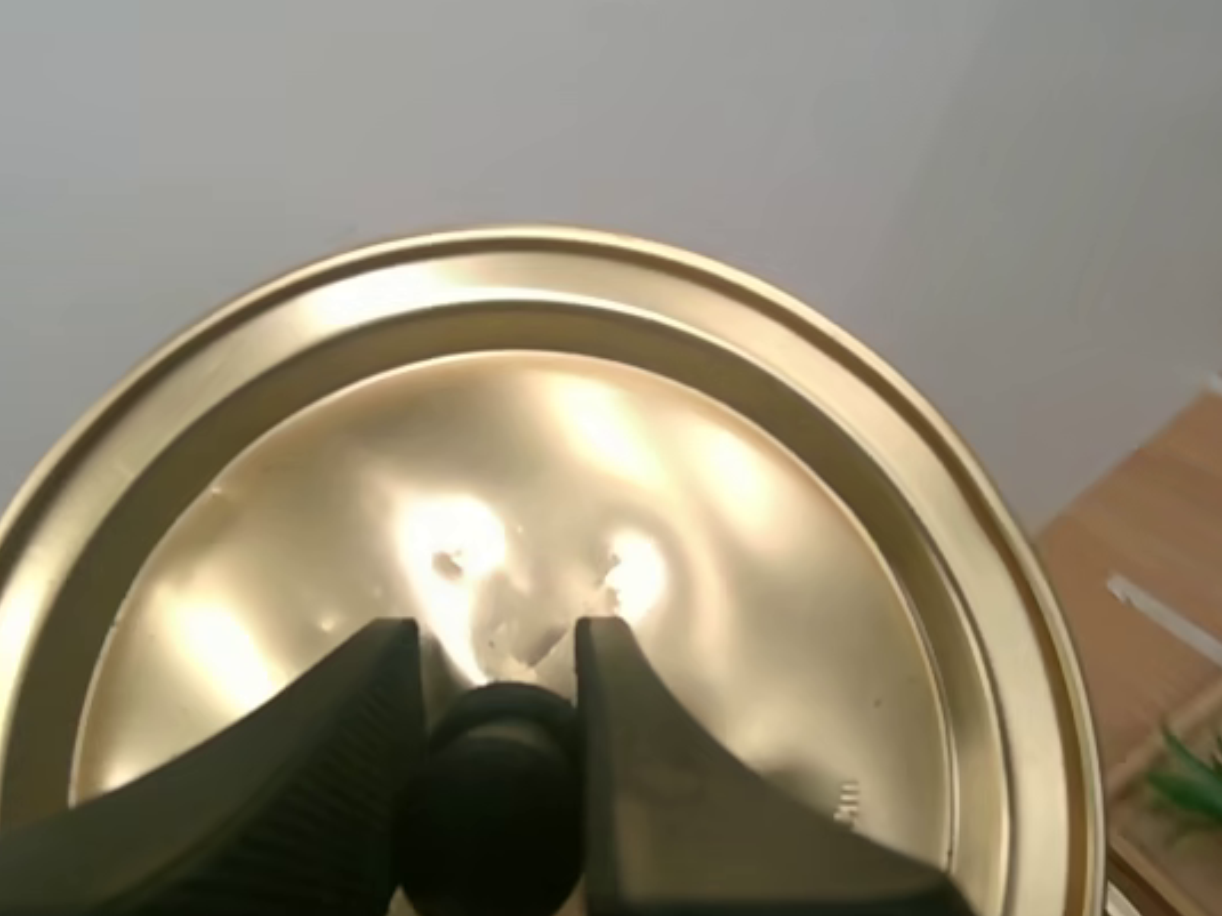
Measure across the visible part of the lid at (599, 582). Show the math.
True size ≈ 15.9 cm
Endpoints: (3, 522), (1062, 630)
Size in pixels = √((1062 − 3)² + (630 − 522)²) = 1064 px
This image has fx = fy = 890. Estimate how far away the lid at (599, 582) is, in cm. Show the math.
Distance from the camera = focal length × true size ÷ size in pixels = 890 × 15.9 ÷ 1064 = 13.3 cm
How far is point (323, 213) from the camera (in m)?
0.306
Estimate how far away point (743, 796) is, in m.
0.073
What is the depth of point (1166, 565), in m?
0.550
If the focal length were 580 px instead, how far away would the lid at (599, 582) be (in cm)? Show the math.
Distance from the camera = focal length × true size ÷ size in pixels = 580 × 15.9 ÷ 1064 = 8.7 cm
